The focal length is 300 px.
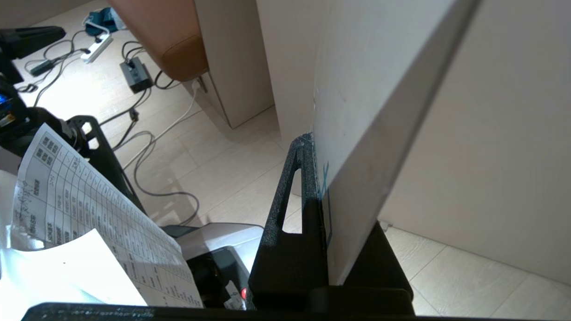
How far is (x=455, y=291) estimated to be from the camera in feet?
2.796

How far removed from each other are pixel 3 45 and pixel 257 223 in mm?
791

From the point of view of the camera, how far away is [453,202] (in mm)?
721

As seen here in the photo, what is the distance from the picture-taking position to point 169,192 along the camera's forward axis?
1.159 metres

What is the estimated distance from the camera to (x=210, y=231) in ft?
2.483

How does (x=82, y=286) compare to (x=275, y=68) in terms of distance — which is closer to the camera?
(x=82, y=286)

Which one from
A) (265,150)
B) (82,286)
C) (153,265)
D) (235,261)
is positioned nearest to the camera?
(82,286)

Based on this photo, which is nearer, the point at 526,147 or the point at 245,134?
the point at 526,147

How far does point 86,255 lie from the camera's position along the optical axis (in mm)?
192

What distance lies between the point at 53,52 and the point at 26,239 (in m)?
2.100

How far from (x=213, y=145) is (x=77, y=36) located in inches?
51.86

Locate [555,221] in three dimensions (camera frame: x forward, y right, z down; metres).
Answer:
(0.628, 0.563, 0.128)

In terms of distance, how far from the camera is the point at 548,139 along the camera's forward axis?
0.474 metres

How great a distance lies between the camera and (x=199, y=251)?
2.356 ft

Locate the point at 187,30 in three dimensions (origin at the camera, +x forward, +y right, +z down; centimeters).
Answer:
(96.9, -31.7, -42.0)

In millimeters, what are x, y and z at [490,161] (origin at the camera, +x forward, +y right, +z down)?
(563, 383, 1)

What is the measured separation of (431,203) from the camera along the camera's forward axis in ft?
2.503

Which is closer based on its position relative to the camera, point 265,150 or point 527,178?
point 527,178

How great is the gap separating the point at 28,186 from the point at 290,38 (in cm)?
42.2

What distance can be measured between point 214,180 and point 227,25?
558 mm

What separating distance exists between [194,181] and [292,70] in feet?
2.439

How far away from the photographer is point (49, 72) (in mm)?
1677

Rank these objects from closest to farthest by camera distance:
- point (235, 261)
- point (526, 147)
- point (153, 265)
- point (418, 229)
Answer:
1. point (153, 265)
2. point (526, 147)
3. point (235, 261)
4. point (418, 229)
